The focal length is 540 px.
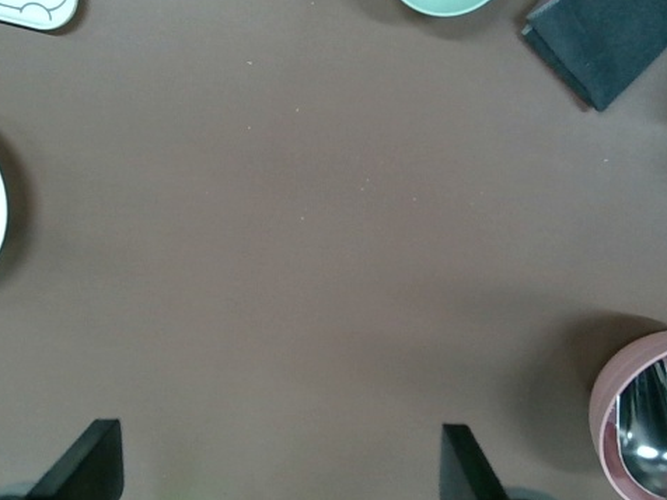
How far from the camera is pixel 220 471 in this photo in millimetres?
655

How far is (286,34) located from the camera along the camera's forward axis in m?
0.525

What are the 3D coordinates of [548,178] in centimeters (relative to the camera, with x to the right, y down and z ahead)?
(22.0, -7.3, 55.8)

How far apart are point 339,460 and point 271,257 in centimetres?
26.2

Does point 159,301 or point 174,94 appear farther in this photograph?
point 159,301

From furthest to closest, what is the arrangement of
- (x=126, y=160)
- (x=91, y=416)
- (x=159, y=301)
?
(x=91, y=416)
(x=159, y=301)
(x=126, y=160)

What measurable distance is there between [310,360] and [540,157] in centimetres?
32.8

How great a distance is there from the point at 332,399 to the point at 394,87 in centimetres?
35.2

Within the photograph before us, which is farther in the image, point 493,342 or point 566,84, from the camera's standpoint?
point 493,342

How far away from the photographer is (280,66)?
0.533 metres

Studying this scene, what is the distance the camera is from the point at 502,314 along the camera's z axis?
0.597 m

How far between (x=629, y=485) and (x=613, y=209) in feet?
0.919

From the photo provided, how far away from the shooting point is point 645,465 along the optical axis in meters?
0.556

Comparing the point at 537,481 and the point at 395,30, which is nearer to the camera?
the point at 395,30

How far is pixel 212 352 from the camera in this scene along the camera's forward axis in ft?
2.015

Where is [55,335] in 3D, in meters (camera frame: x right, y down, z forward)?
(-0.318, 0.098, 0.611)

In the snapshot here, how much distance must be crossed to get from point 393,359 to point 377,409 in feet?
0.217

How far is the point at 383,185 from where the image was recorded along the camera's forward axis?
563 millimetres

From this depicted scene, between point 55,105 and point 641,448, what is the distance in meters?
0.694

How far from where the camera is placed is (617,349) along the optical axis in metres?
0.605

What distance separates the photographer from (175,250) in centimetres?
58.3

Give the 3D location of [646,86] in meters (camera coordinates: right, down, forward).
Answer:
(0.308, -0.162, 0.533)

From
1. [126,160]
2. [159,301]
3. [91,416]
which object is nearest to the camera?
[126,160]
